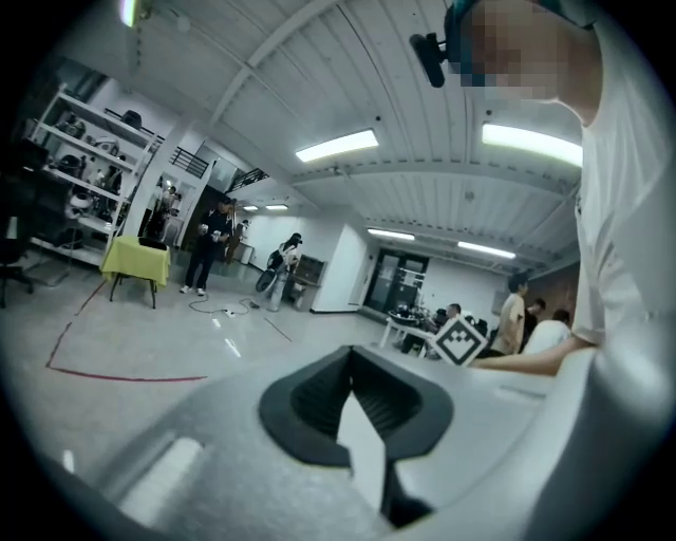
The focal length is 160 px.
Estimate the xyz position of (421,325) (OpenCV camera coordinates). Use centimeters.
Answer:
(102.6, 74.5, 191.5)

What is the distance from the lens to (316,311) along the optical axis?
4.064 metres

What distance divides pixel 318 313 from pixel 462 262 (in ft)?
15.138

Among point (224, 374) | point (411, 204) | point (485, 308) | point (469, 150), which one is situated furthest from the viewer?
point (485, 308)

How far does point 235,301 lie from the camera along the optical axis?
8.770 ft

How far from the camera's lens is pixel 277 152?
104.35 inches

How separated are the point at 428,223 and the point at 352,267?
8.092 feet

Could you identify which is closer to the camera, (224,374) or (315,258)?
(224,374)

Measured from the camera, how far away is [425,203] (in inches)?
115.30

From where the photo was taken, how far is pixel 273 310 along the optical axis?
3081 mm

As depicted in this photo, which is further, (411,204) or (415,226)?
(415,226)

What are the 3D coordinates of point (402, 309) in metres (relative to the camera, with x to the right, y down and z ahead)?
(0.807, 0.542, 2.076)

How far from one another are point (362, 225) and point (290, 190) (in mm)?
2308

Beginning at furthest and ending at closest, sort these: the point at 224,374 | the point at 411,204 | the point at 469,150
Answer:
the point at 411,204, the point at 469,150, the point at 224,374

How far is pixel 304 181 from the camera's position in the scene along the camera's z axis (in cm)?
320.9

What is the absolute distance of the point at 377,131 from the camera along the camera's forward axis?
171.0 cm

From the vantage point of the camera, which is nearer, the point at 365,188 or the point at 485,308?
the point at 365,188

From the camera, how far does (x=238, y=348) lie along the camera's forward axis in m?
1.488

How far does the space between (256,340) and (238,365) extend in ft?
1.882

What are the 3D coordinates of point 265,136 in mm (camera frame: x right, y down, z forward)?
(-1425, -2418, 2219)

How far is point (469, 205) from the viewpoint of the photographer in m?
2.393

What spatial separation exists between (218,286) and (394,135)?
4099 millimetres

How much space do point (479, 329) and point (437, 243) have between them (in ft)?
8.744
